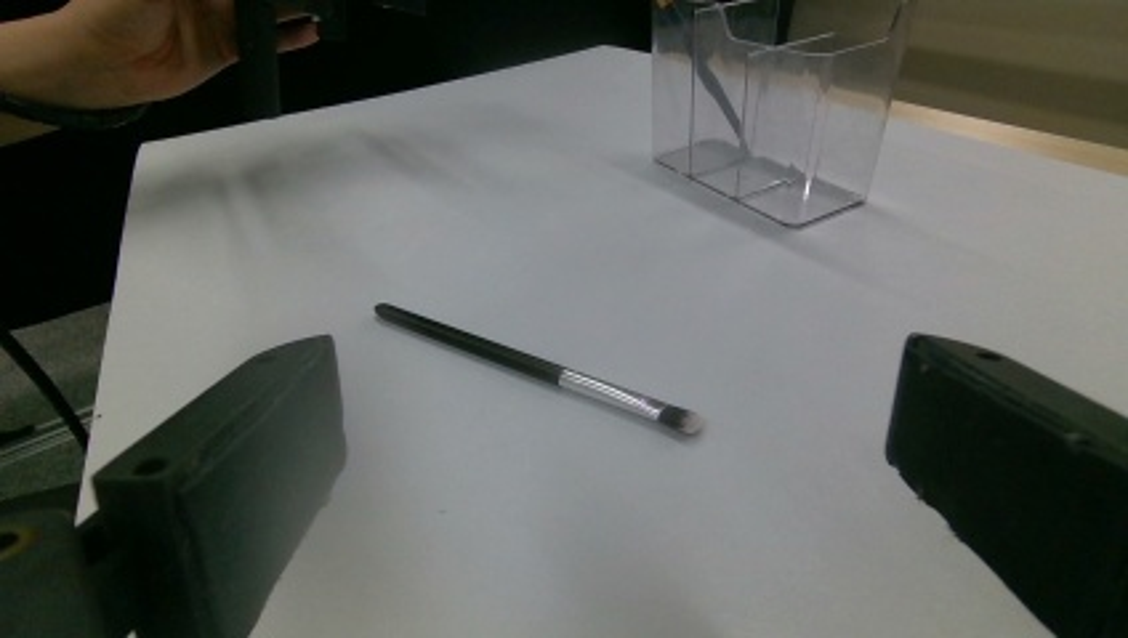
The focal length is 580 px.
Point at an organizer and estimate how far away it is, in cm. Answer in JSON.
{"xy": [772, 86], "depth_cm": 27.0}
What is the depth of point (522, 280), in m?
0.279
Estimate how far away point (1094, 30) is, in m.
1.056
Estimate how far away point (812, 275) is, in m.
0.262
